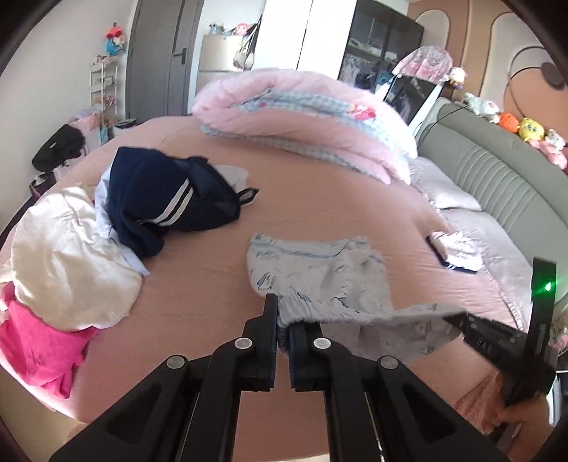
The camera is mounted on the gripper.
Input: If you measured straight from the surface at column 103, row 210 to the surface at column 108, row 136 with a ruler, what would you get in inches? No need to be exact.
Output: 84
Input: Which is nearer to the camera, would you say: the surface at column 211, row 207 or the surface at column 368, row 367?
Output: surface at column 368, row 367
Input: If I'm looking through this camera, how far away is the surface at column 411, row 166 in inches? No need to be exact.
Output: 39
